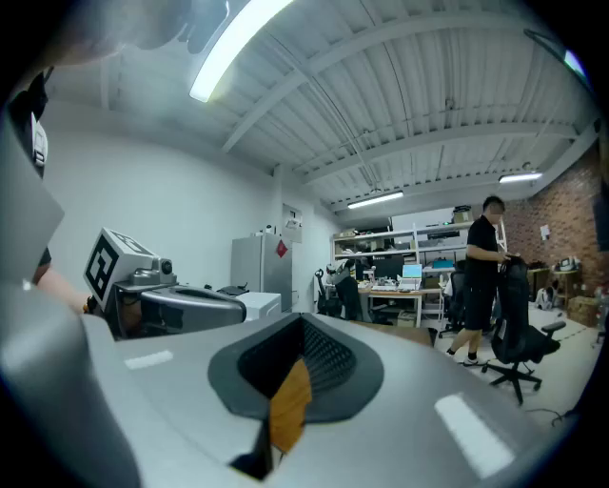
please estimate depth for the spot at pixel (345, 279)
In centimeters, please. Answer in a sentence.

From the viewpoint of this photo, the spot at pixel (345, 279) is 166.6 centimeters away.

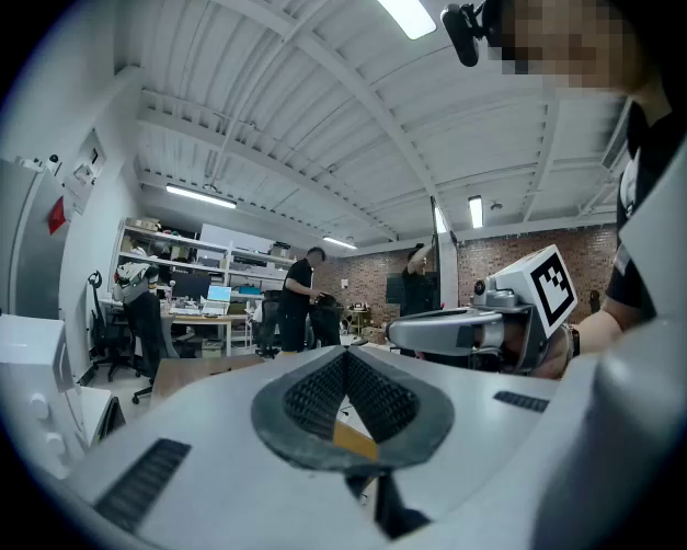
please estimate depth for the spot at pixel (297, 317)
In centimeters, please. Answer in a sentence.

From the viewpoint of this photo, the spot at pixel (297, 317) is 172.3 centimeters away.

